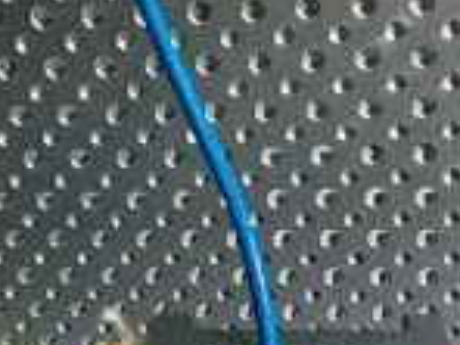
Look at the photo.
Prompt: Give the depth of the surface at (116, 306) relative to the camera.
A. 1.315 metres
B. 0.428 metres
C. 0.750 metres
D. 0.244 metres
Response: B. 0.428 metres

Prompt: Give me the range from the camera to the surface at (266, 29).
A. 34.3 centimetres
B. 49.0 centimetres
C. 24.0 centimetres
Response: A. 34.3 centimetres

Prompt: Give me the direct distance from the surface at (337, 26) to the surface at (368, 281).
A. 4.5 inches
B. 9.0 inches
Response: A. 4.5 inches

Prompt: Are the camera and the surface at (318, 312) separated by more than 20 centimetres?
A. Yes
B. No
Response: A. Yes

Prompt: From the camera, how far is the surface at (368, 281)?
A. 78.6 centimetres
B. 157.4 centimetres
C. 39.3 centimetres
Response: C. 39.3 centimetres

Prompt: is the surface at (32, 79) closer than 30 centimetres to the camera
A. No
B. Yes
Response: A. No

